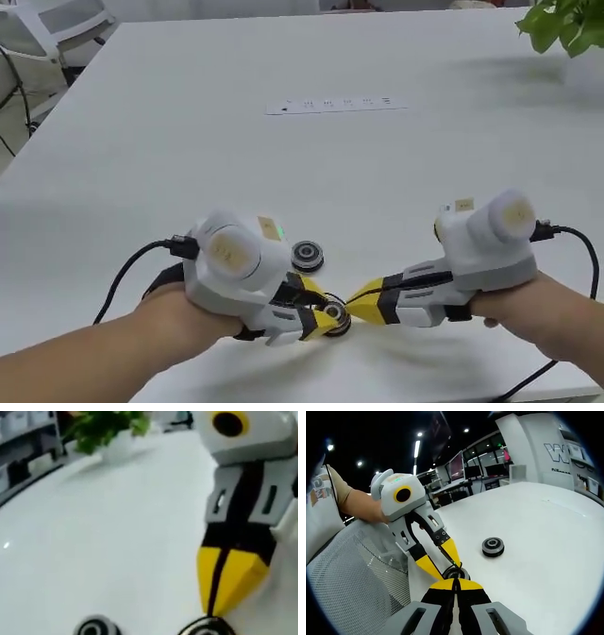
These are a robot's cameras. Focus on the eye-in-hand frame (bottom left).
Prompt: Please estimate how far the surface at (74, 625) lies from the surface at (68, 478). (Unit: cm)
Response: The estimated distance from the surface at (68, 478) to the surface at (74, 625) is 73.4 cm.

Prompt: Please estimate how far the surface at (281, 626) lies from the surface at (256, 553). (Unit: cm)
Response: The estimated distance from the surface at (256, 553) to the surface at (281, 626) is 7.9 cm.

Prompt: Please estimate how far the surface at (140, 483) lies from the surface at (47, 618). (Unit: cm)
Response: The estimated distance from the surface at (47, 618) to the surface at (140, 483) is 36.5 cm.

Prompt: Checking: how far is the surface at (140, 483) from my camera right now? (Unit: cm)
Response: From the viewpoint of this photo, the surface at (140, 483) is 47.5 cm away.

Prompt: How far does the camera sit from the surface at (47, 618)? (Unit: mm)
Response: The surface at (47, 618) has a depth from the camera of 184 mm.

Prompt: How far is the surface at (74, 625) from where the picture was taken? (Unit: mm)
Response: The surface at (74, 625) sits 170 mm from the camera.

